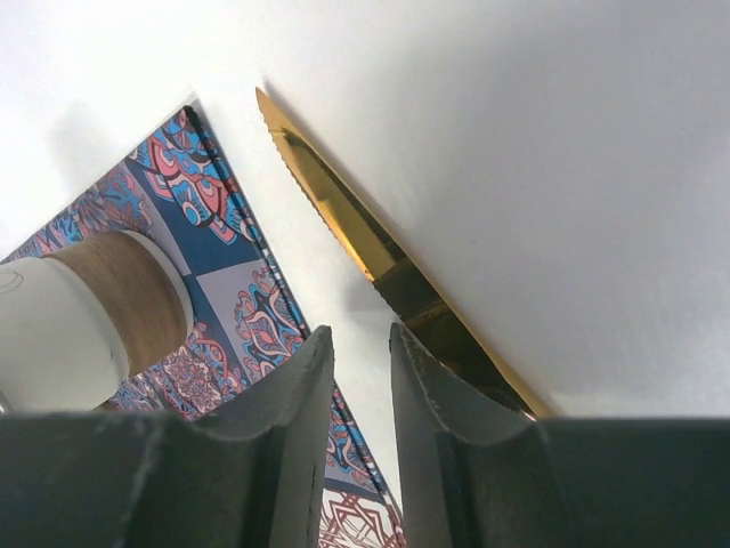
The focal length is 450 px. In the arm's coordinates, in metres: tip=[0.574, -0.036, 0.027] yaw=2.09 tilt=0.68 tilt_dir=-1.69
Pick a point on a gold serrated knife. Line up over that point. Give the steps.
Gold serrated knife: at (408, 293)
Going straight down, the gripper lands at: (374, 320)
Gap right in the picture: about 0.013 m
Gap up in the picture: about 0.015 m
Picture right, in the arm's axes = (cos(yaw), sin(yaw)) = (cos(2.09), sin(2.09)) = (-0.496, 0.868)
Picture up, in the arm's axes = (-sin(yaw), cos(yaw)) = (-0.868, -0.496)
Move = gap right * picture right + gap up * picture up = 0.013 * (-0.496, 0.868) + 0.015 * (-0.868, -0.496) = (-0.019, 0.004) m
New position = tip + move = (0.574, -0.036) + (-0.019, 0.004) = (0.555, -0.032) m
Distance to move = sqrt((-0.019)^2 + 0.004^2) = 0.019 m
Lined up already (within 0.02 m)? 0.019 < 0.02, so yes
